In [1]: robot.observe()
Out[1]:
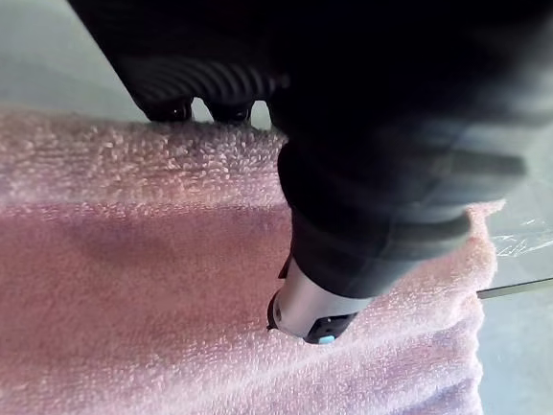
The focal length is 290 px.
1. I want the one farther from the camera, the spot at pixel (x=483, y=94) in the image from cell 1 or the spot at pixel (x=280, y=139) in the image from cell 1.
The spot at pixel (x=280, y=139) in the image from cell 1.
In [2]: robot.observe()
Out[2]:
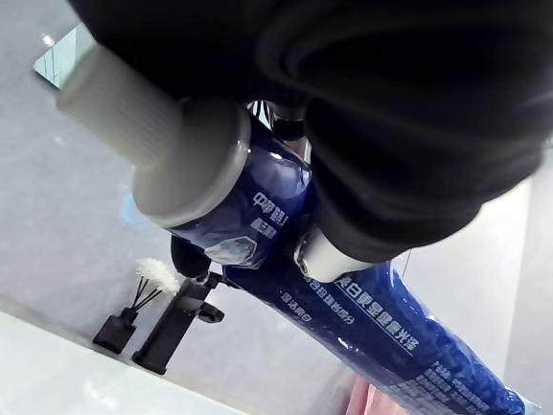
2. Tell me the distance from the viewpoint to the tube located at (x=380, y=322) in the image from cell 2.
11.4 centimeters.
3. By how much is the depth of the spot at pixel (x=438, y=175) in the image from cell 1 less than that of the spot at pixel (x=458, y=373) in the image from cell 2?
6.3 centimeters.
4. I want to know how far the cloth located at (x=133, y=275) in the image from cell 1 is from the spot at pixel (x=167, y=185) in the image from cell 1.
4.3 centimeters.
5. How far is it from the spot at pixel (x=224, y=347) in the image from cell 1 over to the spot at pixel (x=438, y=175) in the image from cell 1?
10.8 centimeters.
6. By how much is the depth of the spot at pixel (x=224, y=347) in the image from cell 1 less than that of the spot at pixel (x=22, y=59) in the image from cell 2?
29.0 centimeters.
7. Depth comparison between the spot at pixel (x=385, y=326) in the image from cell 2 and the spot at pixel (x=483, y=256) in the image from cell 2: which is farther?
The spot at pixel (x=483, y=256) in the image from cell 2.
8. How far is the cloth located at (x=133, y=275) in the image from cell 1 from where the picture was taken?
12.7 centimeters.
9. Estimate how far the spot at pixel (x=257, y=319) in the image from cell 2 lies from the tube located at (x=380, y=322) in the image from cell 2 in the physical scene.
50.9 centimeters.
